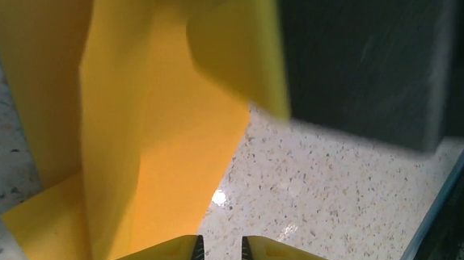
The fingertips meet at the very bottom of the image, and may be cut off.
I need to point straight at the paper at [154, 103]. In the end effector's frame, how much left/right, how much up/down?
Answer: 3.0 cm left, 2.2 cm up.
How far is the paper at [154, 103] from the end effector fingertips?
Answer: Approximately 7.2 cm.
